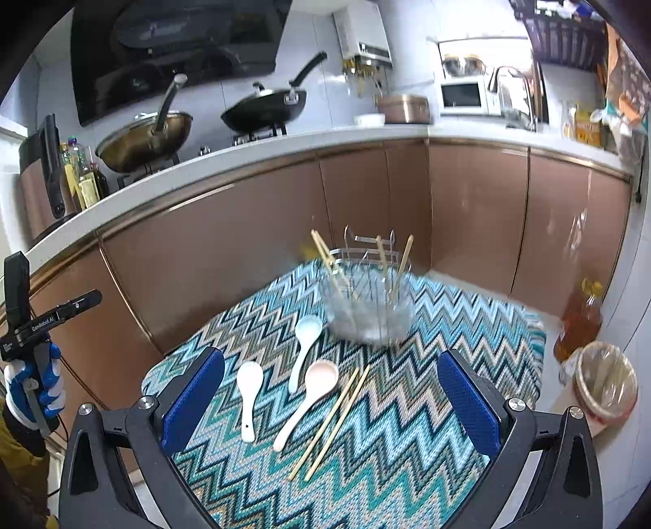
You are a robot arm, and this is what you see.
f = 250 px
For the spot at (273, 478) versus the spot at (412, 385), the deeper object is the spot at (412, 385).
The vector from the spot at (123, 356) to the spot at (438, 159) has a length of 1286 mm.
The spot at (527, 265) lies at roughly 809 mm from the camera.
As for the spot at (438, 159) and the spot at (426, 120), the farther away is the spot at (426, 120).
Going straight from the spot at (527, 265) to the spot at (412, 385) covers 881 mm.
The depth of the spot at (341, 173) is 687 mm.
